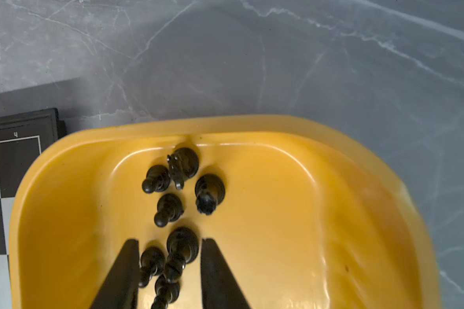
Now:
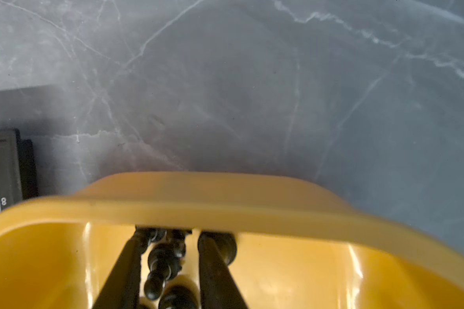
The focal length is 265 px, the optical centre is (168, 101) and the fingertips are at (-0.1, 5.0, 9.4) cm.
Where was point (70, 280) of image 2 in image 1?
[96, 227]
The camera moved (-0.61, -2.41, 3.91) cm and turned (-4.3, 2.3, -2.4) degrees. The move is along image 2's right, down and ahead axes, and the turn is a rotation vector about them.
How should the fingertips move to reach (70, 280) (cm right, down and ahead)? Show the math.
Match in image 1: (96, 227)
Lens distortion: small
Corrected for the turn = (96, 227) rotated by (4.3, -2.3, 2.4) degrees = (82, 202)
Disparity in y = 202 - 280 = -78 px
Pixels from centre = 202 - 101 = 101 px
Depth = (focal length * move down - pixels from centre * move ahead) / disparity = (265 * (-2.41) - 101 * 3.91) / (-78) = (-638.65 - 394.91) / (-78) = -1033.56 / (-78) = 13.3 cm
Right of the camera ~ -4.9 cm
Down from the camera ~ 8.5 cm
From the fingertips = (right, down, depth) - fingertips = (-4.9, 8.5, 13.3) - (-0.1, 5.0, 9.4) = (-4.8, 3.5, 3.9) cm
Would the fingertips close on that exact spot? no
